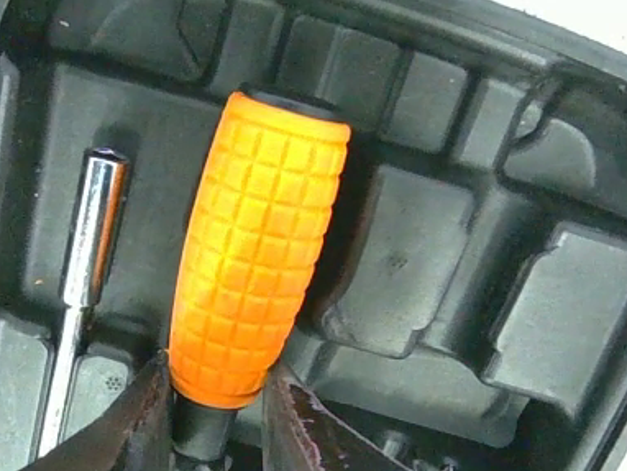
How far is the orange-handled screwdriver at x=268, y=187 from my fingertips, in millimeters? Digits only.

52

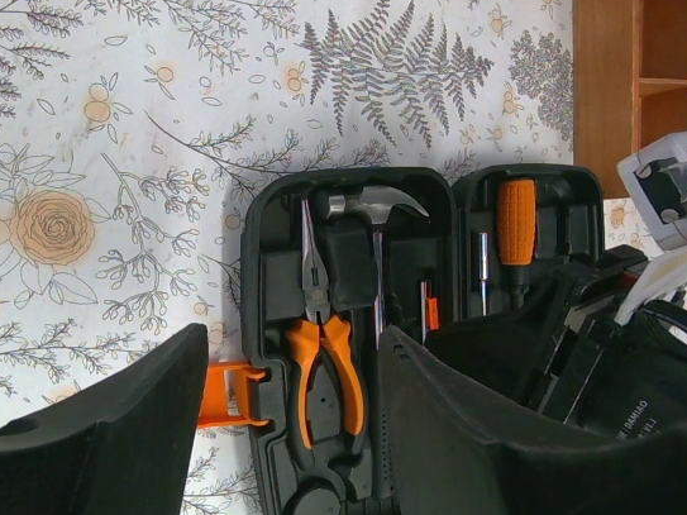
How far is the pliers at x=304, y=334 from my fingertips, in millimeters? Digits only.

141

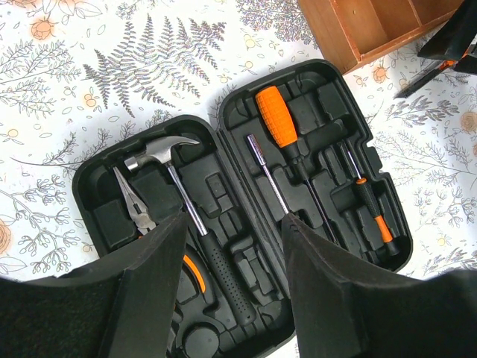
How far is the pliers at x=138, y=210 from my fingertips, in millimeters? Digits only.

159

